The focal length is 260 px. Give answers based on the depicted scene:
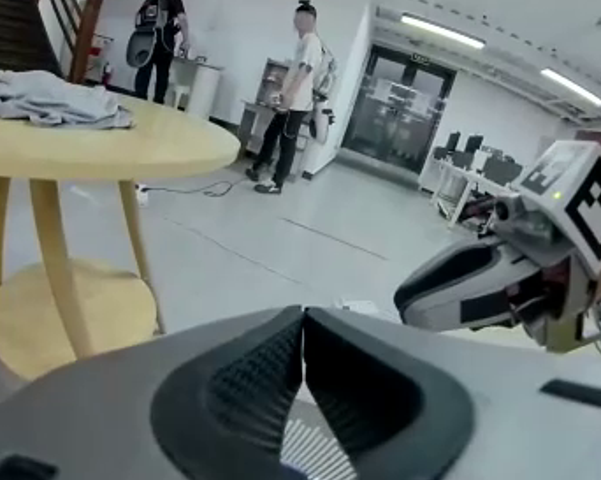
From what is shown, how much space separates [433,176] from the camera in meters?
4.528

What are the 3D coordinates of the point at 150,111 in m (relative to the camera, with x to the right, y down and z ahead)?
(-0.301, -0.241, 0.438)

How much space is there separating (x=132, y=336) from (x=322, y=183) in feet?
9.906

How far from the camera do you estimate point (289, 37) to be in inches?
102.58

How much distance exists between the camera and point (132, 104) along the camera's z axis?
0.457 meters

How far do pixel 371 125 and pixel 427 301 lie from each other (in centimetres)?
484.5

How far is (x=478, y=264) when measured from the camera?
21.7 cm

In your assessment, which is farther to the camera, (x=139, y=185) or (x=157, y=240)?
(x=139, y=185)

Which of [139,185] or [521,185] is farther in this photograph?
[139,185]

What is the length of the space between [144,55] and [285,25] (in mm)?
1721

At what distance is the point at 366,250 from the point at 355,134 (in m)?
3.260

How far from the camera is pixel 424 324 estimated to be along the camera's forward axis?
19.5 centimetres

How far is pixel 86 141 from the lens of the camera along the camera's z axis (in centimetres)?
18.6

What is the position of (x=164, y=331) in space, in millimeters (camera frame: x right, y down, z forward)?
(-456, 327, 859)

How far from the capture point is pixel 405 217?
313.7 centimetres

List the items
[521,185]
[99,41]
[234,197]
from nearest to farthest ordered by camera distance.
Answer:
[521,185], [234,197], [99,41]

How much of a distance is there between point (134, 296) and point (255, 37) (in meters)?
3.384

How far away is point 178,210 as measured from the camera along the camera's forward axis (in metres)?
1.618

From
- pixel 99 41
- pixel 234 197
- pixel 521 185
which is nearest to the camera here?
pixel 521 185

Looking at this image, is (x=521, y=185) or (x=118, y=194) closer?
(x=521, y=185)

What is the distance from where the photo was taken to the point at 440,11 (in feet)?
8.453

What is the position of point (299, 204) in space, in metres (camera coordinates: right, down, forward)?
(-0.008, -0.318, 2.412)

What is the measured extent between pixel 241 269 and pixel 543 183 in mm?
1296
